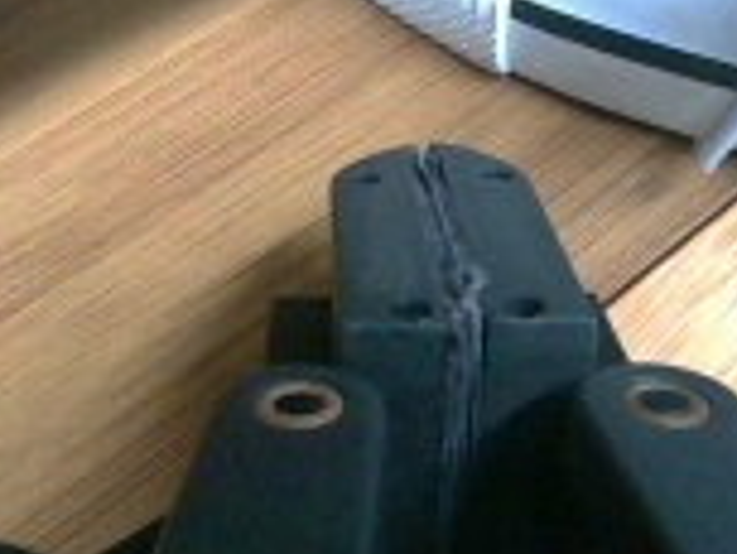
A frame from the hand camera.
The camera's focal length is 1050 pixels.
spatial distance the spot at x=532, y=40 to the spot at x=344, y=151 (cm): 2.5
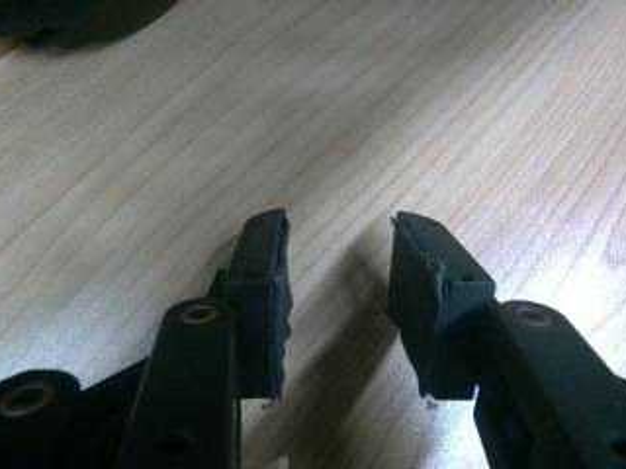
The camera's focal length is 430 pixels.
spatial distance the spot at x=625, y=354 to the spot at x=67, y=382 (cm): 12.4
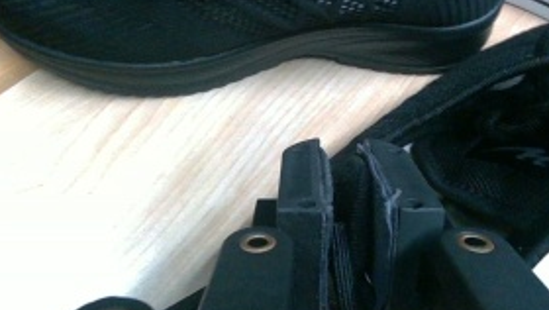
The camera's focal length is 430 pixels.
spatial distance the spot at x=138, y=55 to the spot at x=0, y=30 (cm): 6.4
